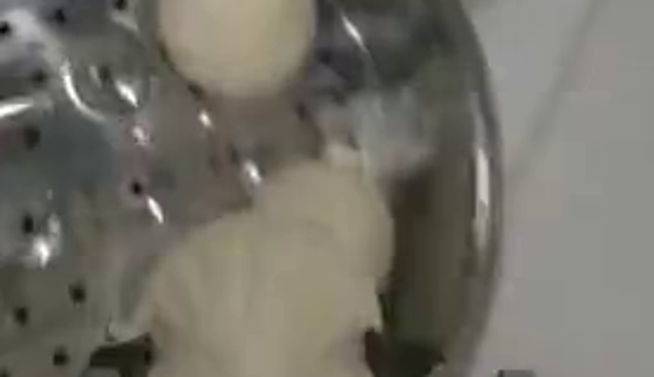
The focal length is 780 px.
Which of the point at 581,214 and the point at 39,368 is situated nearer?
the point at 39,368

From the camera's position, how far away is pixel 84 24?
321 mm

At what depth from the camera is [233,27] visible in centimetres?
31.2

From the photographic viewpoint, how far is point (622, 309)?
536mm

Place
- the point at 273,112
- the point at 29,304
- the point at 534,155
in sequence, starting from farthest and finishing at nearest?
the point at 534,155, the point at 273,112, the point at 29,304

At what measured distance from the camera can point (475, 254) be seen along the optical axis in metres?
0.35

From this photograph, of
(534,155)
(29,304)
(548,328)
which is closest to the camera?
(29,304)

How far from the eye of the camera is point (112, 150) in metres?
0.33

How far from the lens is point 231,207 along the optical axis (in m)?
0.35

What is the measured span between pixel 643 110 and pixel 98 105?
45.3 cm

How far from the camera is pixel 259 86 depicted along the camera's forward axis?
330mm

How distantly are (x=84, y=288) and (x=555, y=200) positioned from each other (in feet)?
1.38

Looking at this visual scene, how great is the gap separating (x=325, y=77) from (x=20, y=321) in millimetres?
185

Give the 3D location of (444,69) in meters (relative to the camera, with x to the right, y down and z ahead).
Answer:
(0.051, -0.054, 0.358)

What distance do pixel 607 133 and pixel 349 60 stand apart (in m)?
0.32

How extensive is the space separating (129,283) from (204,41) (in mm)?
109

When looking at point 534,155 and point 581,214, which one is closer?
point 581,214

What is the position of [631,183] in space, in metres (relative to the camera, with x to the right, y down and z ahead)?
(0.217, -0.004, 0.589)

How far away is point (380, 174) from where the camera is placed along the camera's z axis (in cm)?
38.5

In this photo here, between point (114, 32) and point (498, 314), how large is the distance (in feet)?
1.29

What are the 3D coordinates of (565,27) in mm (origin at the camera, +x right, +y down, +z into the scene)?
(208, -144, 715)

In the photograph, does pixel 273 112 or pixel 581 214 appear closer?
pixel 273 112

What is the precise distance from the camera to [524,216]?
649mm
